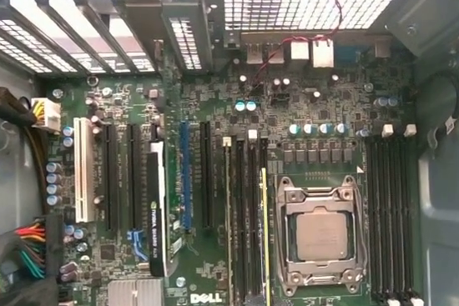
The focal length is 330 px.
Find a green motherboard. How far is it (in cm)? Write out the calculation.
Pixel: (311, 122)
Opposite edges: (65, 222), (368, 206)
Size in pixels = √((368 − 65)² + (222 − 206)²) = 303 px
Actual size ≈ 26.1 cm
Depth = focal length × actual size ÷ size in pixels = 330 × 26.1 ÷ 303 = 28.4 cm
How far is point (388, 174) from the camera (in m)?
0.292
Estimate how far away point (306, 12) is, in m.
0.229
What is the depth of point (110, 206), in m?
0.274
